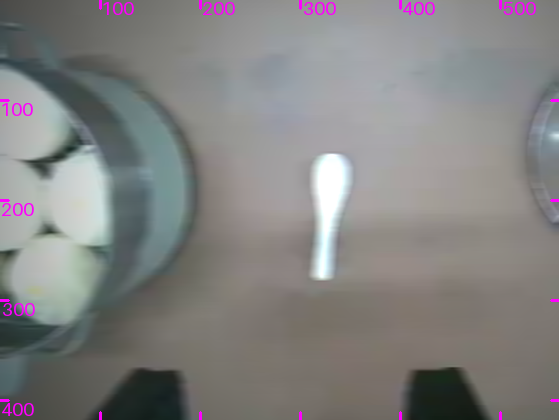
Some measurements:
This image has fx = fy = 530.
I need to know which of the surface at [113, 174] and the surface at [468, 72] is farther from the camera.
The surface at [468, 72]
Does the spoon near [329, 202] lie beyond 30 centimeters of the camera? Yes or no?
Yes
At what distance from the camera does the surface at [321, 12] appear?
56.2 centimeters
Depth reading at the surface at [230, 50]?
58.0 centimeters
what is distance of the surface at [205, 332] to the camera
63.3 centimeters
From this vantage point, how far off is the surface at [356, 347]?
61.2 centimeters
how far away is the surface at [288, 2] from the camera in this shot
56.4 centimeters
